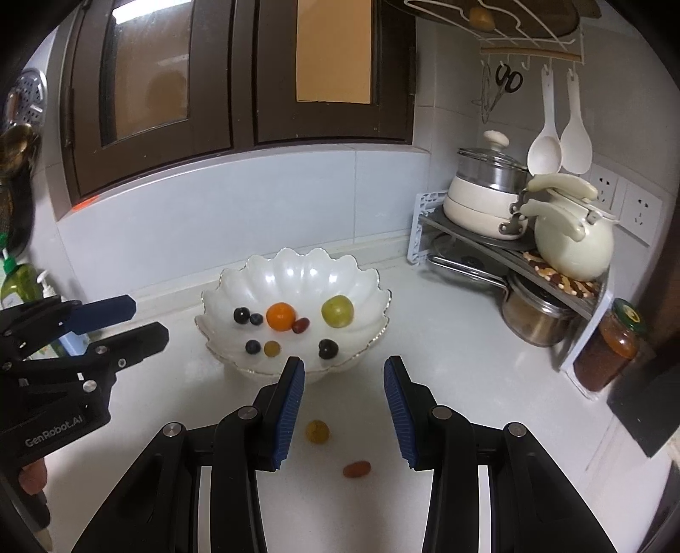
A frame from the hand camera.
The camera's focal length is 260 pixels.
Depth of the red oval fruit at pixel x=357, y=469 from the viewer? Roughly is fine. Tell me briefly. -> 0.23 m from the camera.
From the camera's point of view, how much farther is the scalloped white bowl at pixel x=298, y=272 than the orange fruit at pixel x=281, y=316? Roughly is fine. Tell me briefly. -> Around 0.09 m, I think.
Depth check: which is nearer the camera, the red grape at pixel x=301, y=326 or the white counter at pixel x=446, y=383? Answer in a sentence. -> It looks like the white counter is nearer.
How much distance separates the camera from the metal rack at pixel x=502, y=251? Roughly is fine. Answer in a sentence. -> Its depth is about 0.38 m.
Which has the lower depth value, the small yellow fruit at pixel x=318, y=431 or the green fruit at pixel x=337, y=312? Answer in a sentence. -> The small yellow fruit is the nearer one.
